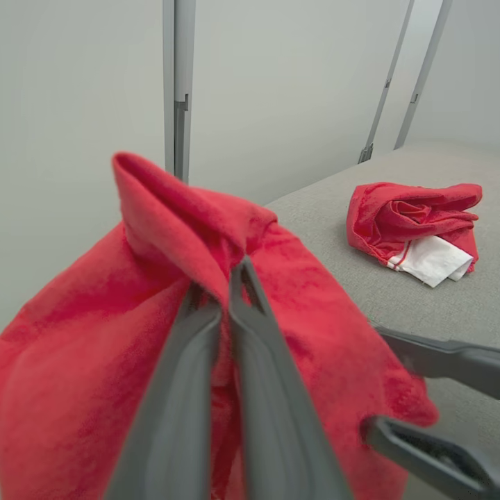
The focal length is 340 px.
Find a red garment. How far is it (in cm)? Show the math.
Pixel: (398, 214)
Opposite edges: (346, 221), (472, 228)
Span in the image = √((472 − 346)² + (228 − 221)²) = 126 px
Real span ≈ 17.4 cm
Depth = focal length × real span ÷ span in the image = 340 × 17.4 ÷ 126 = 47.0 cm
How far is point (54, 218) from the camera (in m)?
0.591
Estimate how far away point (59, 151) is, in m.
0.549
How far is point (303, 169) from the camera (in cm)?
120.5
